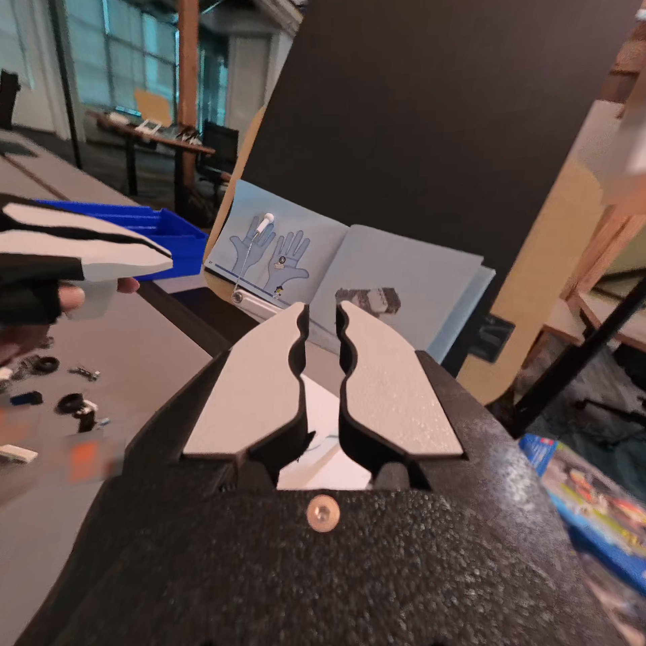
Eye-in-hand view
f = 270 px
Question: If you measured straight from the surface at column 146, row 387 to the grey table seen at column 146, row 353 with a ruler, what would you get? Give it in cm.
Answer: ~7.1 cm

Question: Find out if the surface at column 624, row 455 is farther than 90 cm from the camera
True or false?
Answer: true

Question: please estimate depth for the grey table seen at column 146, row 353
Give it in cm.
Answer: ~41.3 cm

